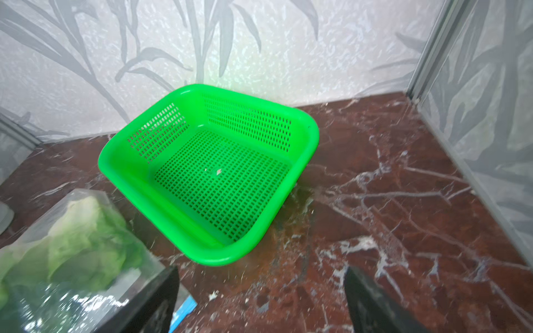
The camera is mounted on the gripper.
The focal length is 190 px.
sideways move needed to align with the green basket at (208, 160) (cm)? -> left: 12.3 centimeters
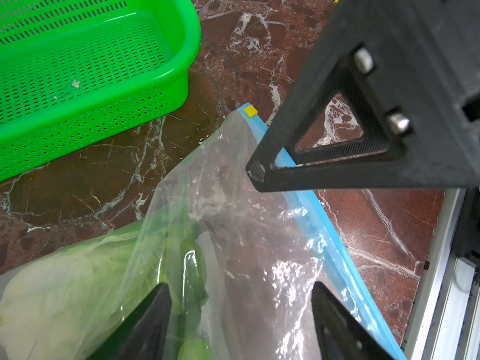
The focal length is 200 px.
sideways move needed to align with the green basket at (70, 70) (cm)? -> left: 26.4 centimeters
